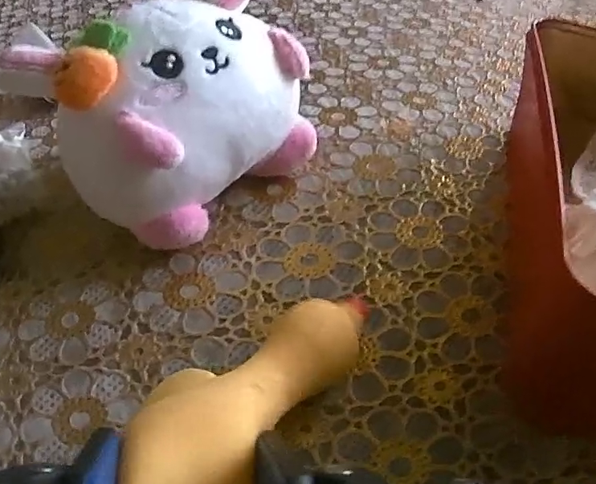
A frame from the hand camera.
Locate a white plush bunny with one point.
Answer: 188,117
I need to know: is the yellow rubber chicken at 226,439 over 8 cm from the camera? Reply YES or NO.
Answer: YES.
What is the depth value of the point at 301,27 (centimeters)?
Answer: Roughly 39.1 cm.
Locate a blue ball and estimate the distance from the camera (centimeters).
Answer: There isn't a blue ball in this view.
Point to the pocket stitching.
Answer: I don't see any pocket stitching in this image.
